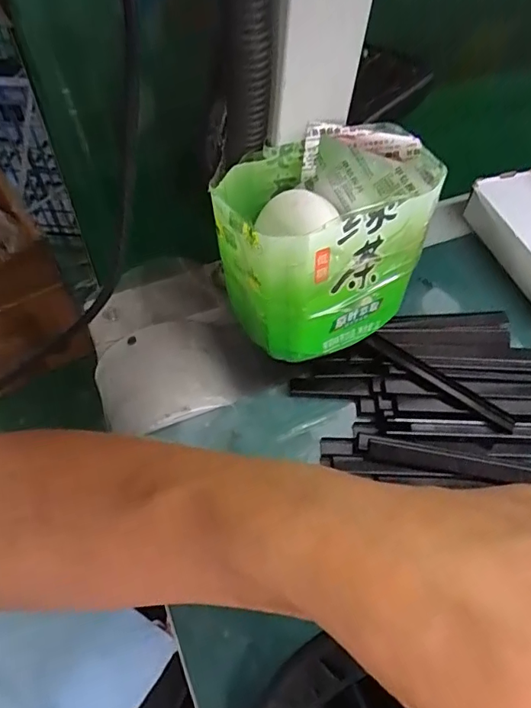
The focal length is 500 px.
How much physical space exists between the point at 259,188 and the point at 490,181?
0.749 feet

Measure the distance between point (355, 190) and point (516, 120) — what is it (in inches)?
20.86

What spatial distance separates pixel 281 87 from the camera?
0.768 feet

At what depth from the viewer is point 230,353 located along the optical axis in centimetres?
34.0

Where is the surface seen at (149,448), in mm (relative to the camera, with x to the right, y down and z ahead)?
(-44, 36, 190)

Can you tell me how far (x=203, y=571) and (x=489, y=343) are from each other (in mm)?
265

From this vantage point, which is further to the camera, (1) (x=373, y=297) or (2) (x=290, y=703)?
(1) (x=373, y=297)

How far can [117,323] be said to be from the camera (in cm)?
34.1

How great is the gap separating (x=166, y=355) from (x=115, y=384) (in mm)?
38

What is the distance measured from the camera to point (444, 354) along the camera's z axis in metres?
0.33

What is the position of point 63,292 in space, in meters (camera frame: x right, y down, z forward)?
(-0.400, -0.122, 0.995)

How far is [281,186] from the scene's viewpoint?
282 millimetres

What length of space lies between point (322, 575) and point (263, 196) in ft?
0.70

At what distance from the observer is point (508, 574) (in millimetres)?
114

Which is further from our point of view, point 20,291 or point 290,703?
point 20,291

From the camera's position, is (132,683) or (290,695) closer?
(290,695)

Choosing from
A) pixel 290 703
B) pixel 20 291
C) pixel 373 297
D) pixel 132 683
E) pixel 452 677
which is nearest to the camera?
pixel 452 677

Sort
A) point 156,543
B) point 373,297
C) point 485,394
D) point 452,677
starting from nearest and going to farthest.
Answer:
point 452,677
point 156,543
point 373,297
point 485,394

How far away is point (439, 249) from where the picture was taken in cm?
40.1

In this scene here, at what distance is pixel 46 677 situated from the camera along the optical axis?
13.77 inches

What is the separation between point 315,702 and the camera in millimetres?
187

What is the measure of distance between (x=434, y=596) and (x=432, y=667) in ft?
0.05

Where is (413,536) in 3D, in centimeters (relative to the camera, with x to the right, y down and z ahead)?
(3.6, 4.4, 12.1)
